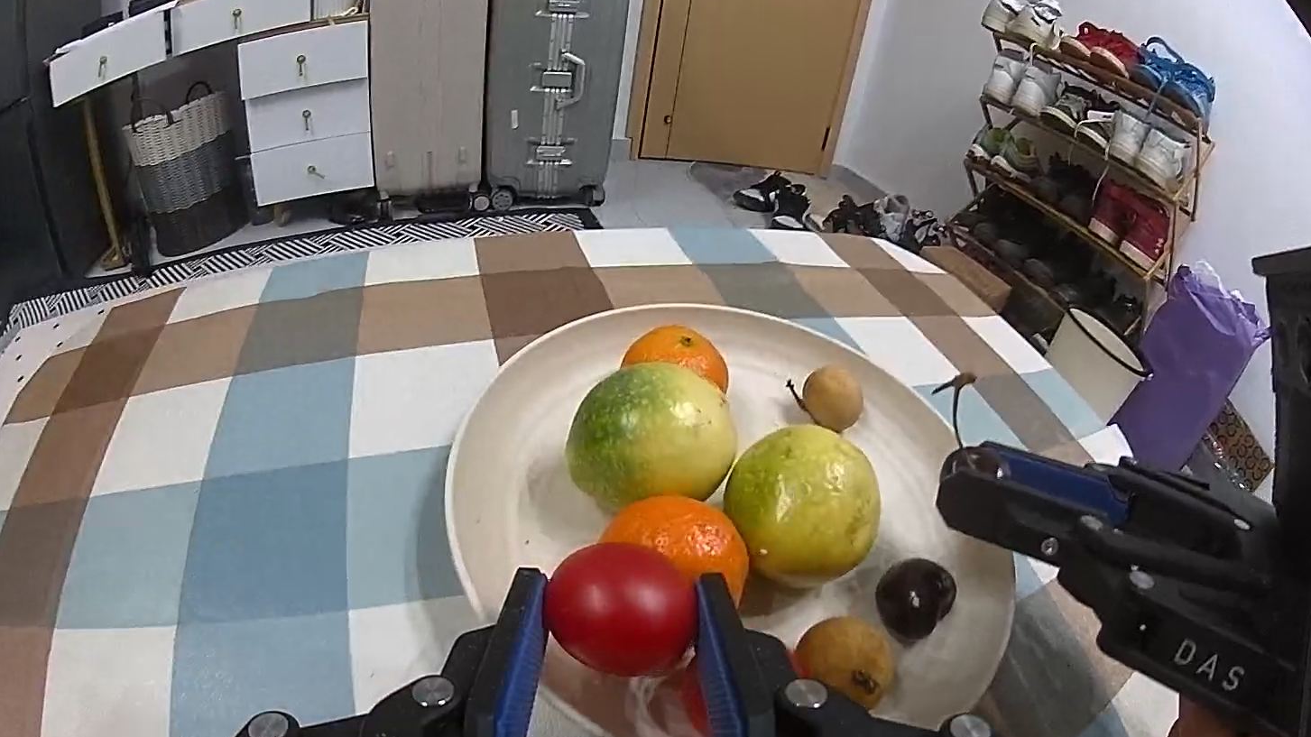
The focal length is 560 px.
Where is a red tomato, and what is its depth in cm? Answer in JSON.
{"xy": [622, 612], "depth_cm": 11.3}
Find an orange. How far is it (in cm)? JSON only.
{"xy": [687, 530], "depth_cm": 15.3}
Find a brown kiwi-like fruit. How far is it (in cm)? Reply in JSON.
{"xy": [842, 652], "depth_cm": 14.9}
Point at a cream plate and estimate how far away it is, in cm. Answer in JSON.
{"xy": [516, 510], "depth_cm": 20.5}
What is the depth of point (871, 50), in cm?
187.9
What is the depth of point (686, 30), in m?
1.732
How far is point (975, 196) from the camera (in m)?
1.518
